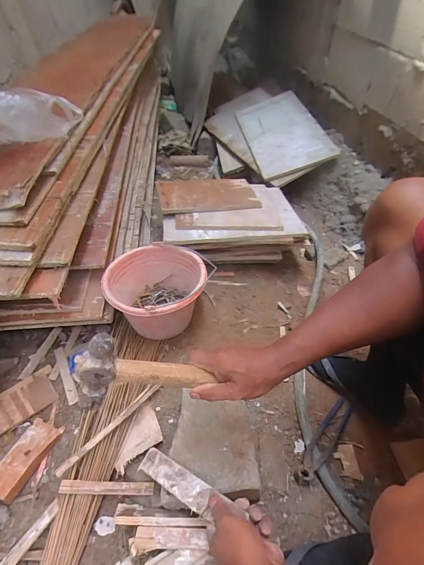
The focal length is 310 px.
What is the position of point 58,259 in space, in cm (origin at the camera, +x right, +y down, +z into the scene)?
(-32.8, -4.8, 66.0)

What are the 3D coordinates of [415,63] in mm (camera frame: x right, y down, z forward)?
(594, -637, 904)

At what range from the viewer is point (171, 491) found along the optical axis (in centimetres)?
49.4

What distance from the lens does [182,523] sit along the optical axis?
1.683 ft

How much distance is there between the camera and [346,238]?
1.182 m

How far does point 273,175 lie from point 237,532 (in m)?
1.223

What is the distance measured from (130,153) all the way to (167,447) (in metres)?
1.070

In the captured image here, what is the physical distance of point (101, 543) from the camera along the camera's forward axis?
54.3cm

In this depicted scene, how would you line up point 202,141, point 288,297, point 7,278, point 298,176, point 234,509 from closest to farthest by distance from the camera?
point 234,509 → point 7,278 → point 288,297 → point 298,176 → point 202,141

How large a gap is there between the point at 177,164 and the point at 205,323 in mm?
1197

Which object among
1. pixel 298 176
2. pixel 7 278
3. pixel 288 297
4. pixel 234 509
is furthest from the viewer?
pixel 298 176

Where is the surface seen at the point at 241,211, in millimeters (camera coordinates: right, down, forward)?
(92, -222, 969)

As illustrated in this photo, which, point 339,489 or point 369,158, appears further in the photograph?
point 369,158

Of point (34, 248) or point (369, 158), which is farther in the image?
point (369, 158)

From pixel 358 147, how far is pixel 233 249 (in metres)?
0.718

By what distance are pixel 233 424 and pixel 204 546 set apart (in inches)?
7.25

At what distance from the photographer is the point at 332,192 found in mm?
1261

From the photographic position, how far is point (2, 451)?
0.675 meters

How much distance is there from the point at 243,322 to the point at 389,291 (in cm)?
53.3

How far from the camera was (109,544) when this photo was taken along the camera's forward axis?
1.768ft

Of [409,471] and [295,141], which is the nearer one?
[409,471]

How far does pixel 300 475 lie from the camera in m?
0.607

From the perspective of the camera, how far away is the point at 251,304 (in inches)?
37.39
